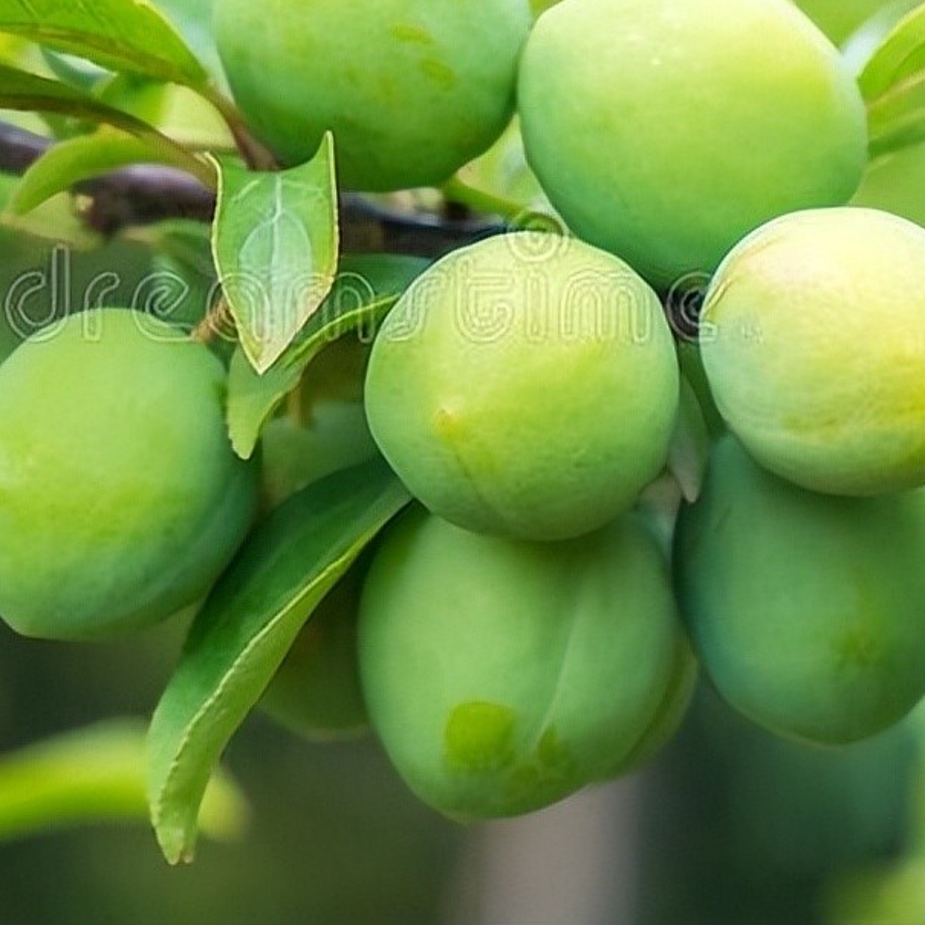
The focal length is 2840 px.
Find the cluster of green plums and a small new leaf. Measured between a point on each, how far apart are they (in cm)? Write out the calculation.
Cluster of green plums: at (444, 384), depth ≈ 30.6 cm
Small new leaf: at (254, 636), depth ≈ 31.6 cm
Gap in the image plane ≈ 3.5 cm
Depth gap = 31.6 − 30.6 = 1.0 cm
Distance = √(gap in the image plane² + depth gap²) = √(3.5² + 1.0²) = 3.6 cm
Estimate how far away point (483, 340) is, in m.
0.306
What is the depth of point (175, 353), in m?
0.332
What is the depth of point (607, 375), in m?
0.306
